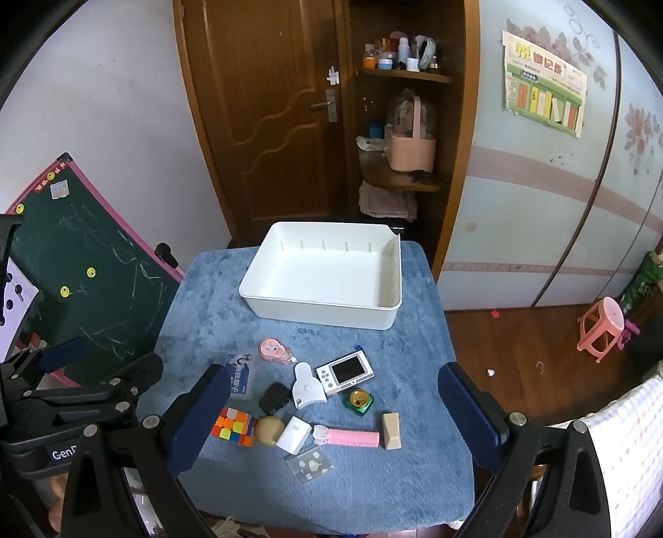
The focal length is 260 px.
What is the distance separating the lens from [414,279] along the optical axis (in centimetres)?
56.1

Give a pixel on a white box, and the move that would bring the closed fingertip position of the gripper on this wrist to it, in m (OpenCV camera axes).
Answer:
[293,433], offset (-0.061, 0.166, 0.196)

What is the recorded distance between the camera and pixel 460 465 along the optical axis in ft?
0.99

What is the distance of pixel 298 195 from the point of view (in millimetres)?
1451

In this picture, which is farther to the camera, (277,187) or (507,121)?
(277,187)

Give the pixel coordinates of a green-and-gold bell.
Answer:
[359,400]

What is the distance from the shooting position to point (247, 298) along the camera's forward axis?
0.46 metres

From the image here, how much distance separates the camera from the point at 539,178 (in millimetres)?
641

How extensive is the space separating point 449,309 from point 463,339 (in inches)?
7.27

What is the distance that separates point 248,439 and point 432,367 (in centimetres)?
33.8

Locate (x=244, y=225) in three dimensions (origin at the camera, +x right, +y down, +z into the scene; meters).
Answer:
(-0.621, -0.457, 1.632)

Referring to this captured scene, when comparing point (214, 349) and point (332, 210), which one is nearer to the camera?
point (214, 349)

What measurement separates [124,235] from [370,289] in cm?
71.9

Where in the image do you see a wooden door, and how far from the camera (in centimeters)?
[265, 120], 108.9 centimeters

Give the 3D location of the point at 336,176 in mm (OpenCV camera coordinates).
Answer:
(7, -658, 1348)

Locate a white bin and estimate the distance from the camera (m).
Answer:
(327, 273), 0.591 m

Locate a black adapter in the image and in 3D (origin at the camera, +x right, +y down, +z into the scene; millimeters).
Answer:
(274, 398), at (-99, 174, 387)

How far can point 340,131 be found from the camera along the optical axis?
113.8cm

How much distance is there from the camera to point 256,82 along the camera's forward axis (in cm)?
91.4

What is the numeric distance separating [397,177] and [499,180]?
374mm

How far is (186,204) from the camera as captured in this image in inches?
44.12

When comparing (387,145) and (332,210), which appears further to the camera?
(332,210)

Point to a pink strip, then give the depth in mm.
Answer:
(352, 437), 340 mm
